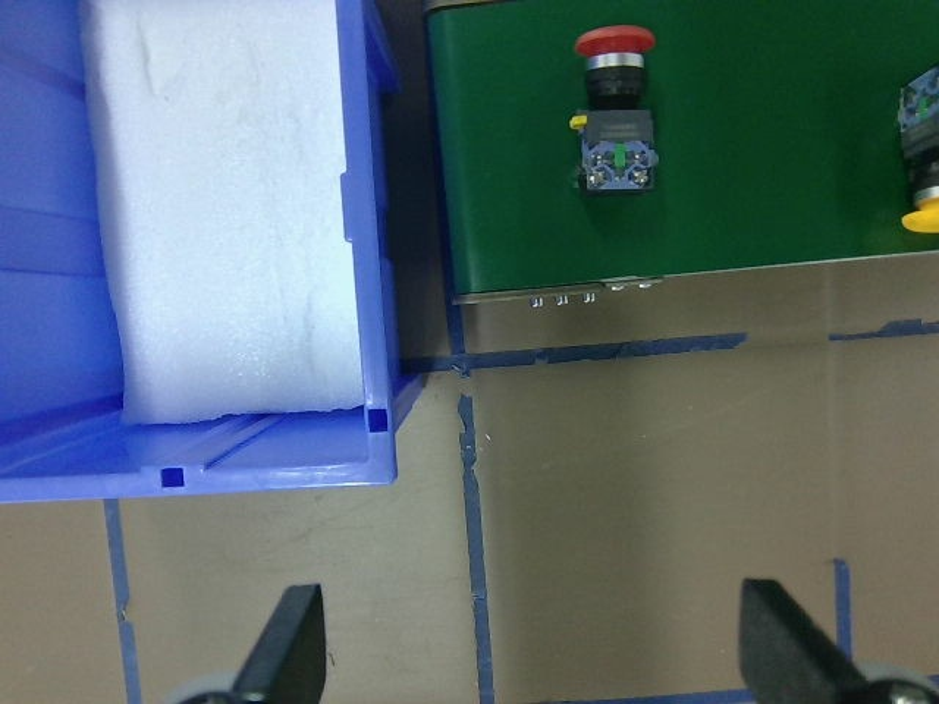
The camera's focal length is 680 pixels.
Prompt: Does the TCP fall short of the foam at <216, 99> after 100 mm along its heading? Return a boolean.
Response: True

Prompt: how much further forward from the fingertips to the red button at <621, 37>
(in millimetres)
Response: Approx. 198 mm

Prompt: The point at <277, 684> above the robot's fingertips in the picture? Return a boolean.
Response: False

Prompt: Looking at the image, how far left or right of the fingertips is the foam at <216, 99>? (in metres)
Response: 0.165 m to the left

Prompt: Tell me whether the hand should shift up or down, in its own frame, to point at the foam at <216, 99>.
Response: Up

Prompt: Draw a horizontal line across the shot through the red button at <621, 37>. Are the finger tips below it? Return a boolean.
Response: True

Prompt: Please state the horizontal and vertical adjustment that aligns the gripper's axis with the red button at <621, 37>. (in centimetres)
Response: 5.9 cm to the right and 19.3 cm up

